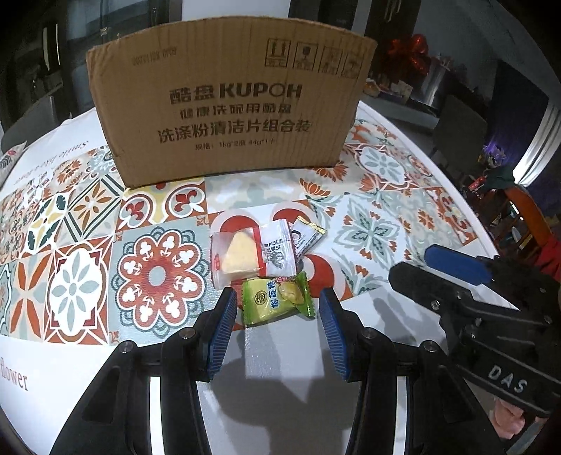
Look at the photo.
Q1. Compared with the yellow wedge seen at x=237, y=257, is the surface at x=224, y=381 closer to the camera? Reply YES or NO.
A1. YES

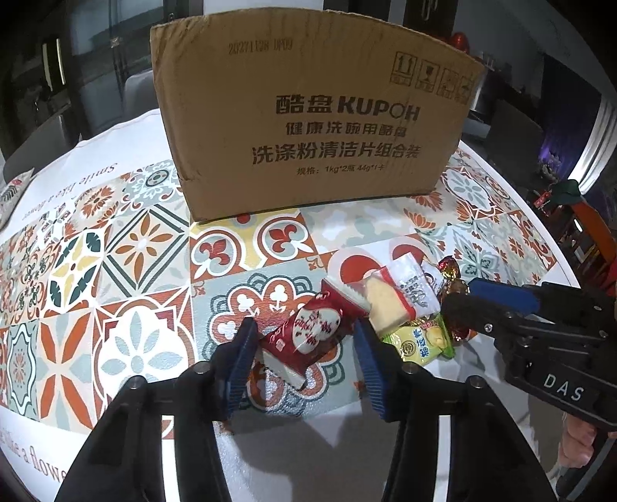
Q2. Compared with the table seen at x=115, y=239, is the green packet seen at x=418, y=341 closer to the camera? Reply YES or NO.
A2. YES

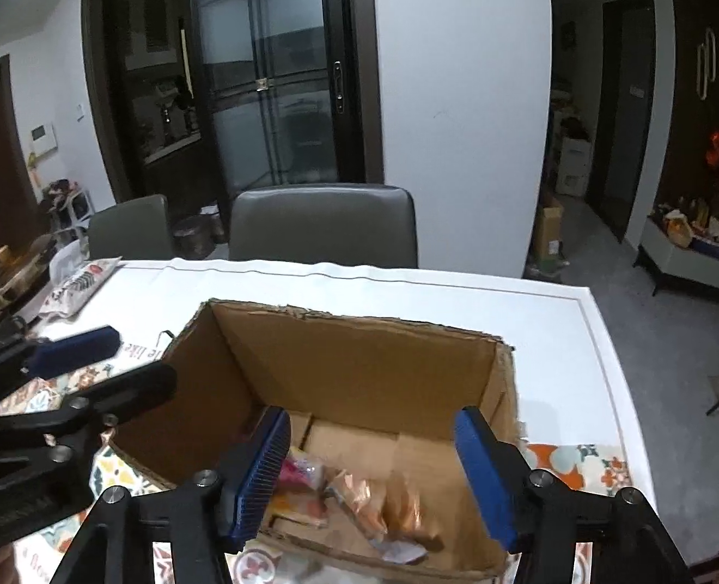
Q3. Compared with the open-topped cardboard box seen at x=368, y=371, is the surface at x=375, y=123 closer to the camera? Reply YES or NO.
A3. NO

